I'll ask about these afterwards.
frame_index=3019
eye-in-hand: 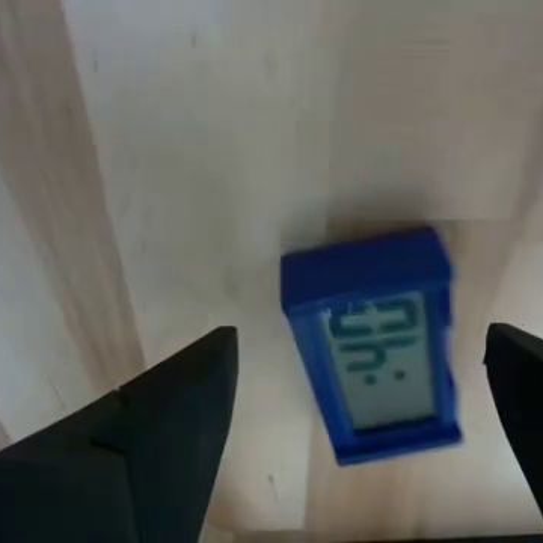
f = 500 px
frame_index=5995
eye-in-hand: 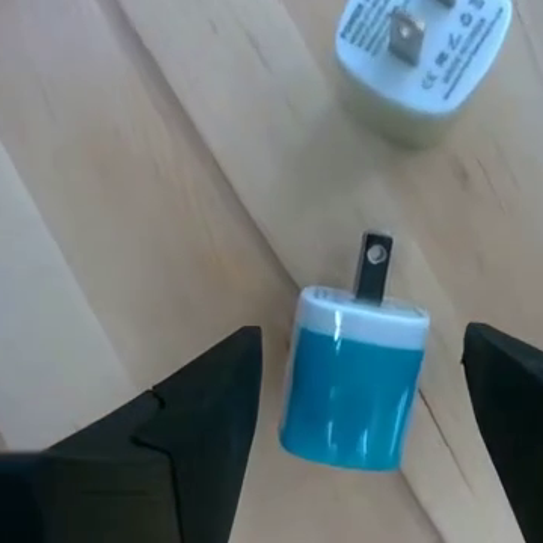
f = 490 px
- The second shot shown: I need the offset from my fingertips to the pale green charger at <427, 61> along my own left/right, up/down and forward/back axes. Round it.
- Right 1 cm, up 6 cm, forward 1 cm
